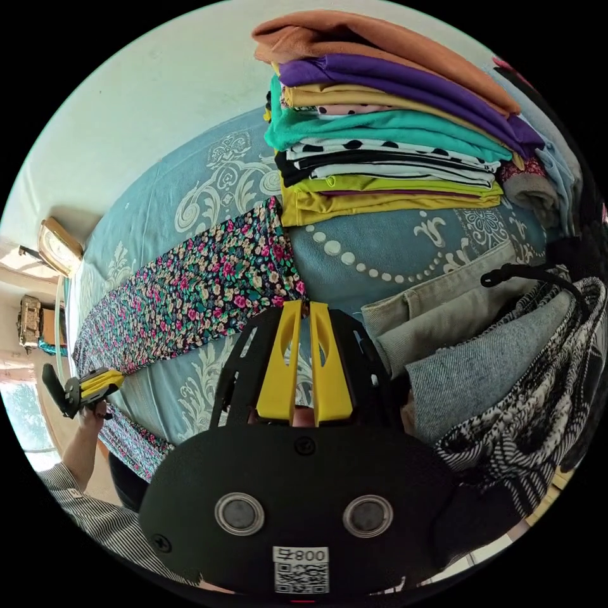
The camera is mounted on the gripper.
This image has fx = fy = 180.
closest between pixel (367,163) and pixel (170,225) ... Pixel (367,163).
pixel (192,265) observed depth ... 0.277 meters.
pixel (201,254) ↔ pixel (367,163) distance ... 0.296 meters.
est. distance pixel (299,201) to pixel (353,394) ... 0.250 meters.
pixel (170,225) → pixel (232,177) length ... 0.185 meters.
pixel (299,201) depth value ... 0.228 meters.
camera depth of pixel (353,394) ... 0.064 meters.
pixel (201,254) z distance from camera ... 0.276 meters.
